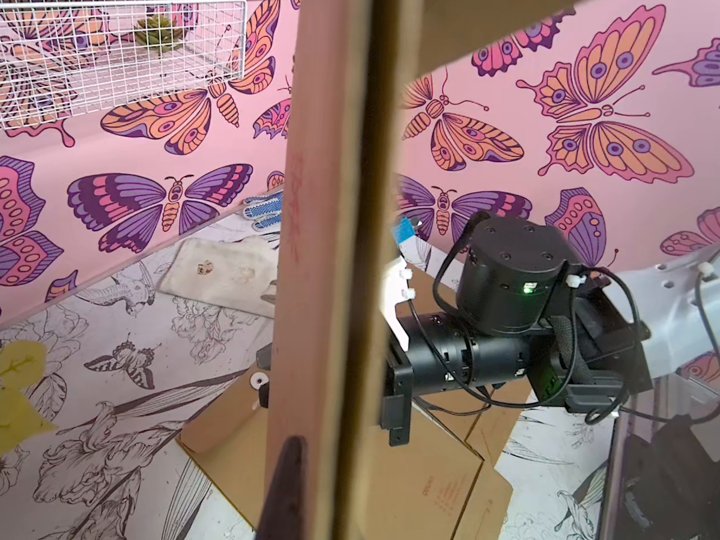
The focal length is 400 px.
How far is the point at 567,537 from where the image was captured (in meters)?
0.531

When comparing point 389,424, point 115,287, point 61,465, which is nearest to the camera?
point 389,424

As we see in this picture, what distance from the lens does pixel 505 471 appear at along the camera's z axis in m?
0.567

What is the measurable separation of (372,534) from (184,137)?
0.595 meters

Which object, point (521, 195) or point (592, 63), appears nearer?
point (592, 63)

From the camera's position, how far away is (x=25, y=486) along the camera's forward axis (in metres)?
0.396

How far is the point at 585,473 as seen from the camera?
599 mm

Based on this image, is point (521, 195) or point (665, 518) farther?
point (521, 195)

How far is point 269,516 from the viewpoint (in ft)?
0.235

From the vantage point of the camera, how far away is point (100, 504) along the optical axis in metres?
0.408

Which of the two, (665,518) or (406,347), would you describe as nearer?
(406,347)

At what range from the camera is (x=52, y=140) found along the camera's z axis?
1.526 ft

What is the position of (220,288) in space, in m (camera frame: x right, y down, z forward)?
(-0.233, 0.026, 0.647)

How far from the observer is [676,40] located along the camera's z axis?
59.8 centimetres

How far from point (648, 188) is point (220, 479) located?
741 millimetres

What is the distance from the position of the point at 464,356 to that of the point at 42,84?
535 mm

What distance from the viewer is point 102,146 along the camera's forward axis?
1.728 feet

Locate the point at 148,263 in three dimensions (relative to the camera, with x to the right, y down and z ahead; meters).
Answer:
(-0.360, -0.011, 0.645)

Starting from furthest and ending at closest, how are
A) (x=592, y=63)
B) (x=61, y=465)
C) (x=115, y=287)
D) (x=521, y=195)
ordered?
(x=521, y=195) → (x=592, y=63) → (x=115, y=287) → (x=61, y=465)

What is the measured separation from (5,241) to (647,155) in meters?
0.937

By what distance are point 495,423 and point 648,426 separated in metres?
0.247

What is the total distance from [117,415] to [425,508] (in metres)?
0.377

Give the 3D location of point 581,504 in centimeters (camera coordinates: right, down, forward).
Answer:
(26.7, 26.8, 56.6)
